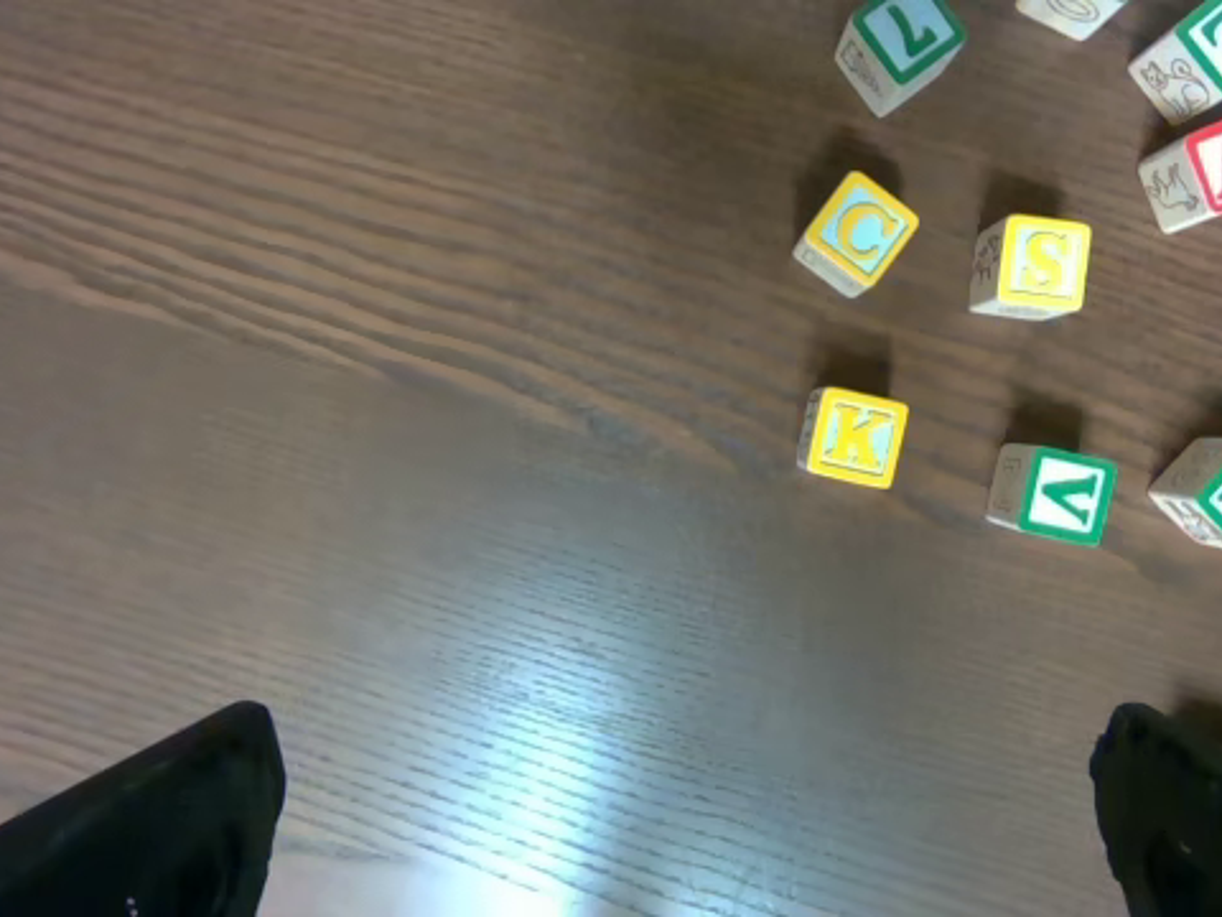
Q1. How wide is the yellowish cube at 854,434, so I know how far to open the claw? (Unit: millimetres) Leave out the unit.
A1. 34

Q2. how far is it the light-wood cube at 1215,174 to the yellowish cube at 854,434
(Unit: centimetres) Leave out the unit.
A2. 15.3

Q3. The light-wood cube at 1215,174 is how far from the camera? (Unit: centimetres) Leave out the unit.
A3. 28.2

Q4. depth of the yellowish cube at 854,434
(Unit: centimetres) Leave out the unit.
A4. 28.6

